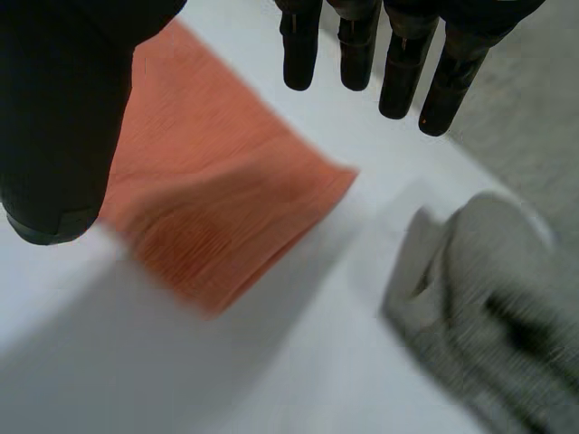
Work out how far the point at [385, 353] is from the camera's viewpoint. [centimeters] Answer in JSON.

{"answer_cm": 21}

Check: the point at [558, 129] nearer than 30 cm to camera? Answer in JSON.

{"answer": false}

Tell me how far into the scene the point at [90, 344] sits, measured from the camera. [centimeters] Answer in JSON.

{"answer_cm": 14}

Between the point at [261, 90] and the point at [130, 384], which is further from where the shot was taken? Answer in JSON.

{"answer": "point at [261, 90]"}

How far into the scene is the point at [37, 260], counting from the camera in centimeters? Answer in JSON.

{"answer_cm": 15}

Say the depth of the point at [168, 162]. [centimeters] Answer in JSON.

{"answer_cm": 22}

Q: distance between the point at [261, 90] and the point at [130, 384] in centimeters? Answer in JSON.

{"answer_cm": 28}

